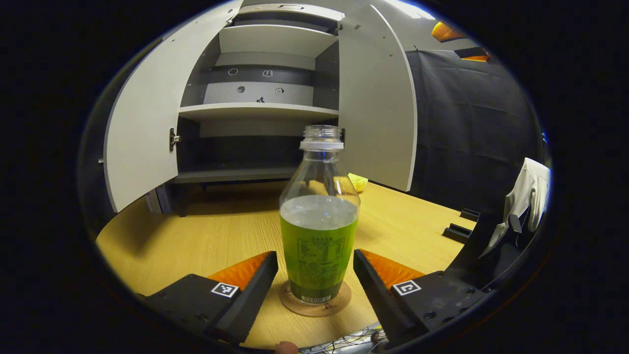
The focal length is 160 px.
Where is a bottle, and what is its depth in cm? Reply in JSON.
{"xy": [320, 200], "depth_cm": 11.2}
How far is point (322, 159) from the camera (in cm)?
11.7
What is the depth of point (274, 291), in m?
0.169
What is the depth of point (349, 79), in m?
0.369
